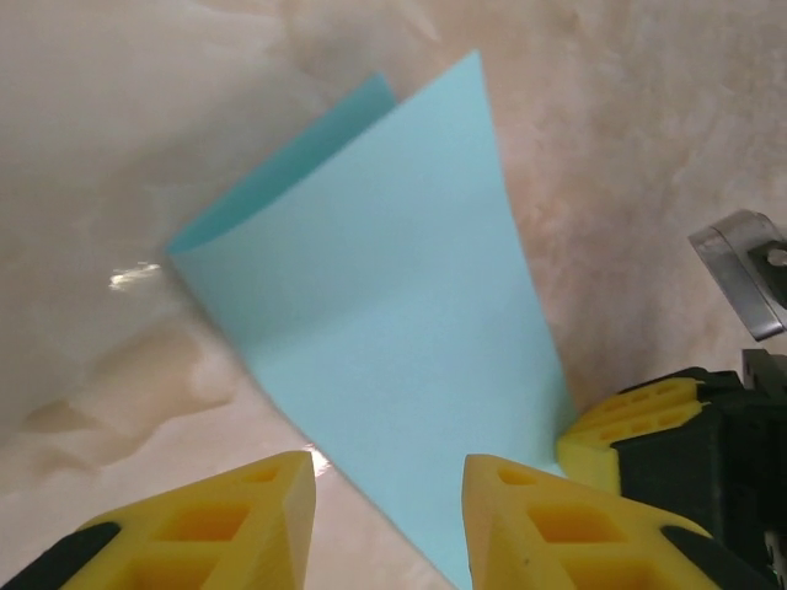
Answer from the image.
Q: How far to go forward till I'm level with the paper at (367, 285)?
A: 2.8 in
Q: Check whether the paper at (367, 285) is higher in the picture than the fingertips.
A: yes
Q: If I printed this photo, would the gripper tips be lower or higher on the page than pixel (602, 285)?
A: lower
